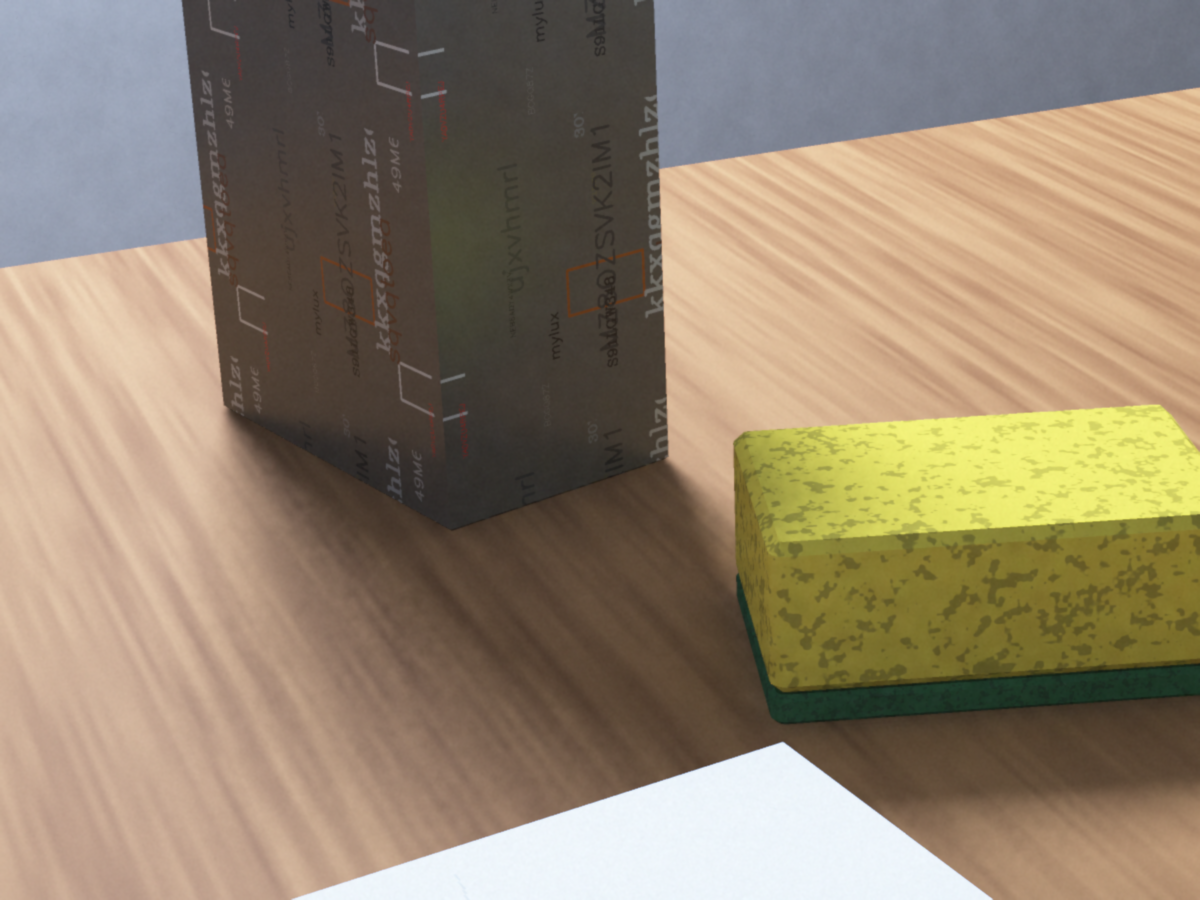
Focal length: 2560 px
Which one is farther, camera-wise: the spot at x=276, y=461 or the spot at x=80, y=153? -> The spot at x=80, y=153.
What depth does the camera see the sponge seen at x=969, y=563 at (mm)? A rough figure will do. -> 447 mm.
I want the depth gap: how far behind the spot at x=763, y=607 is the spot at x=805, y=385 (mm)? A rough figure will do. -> 153 mm.
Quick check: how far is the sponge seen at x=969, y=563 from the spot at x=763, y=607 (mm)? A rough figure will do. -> 38 mm.
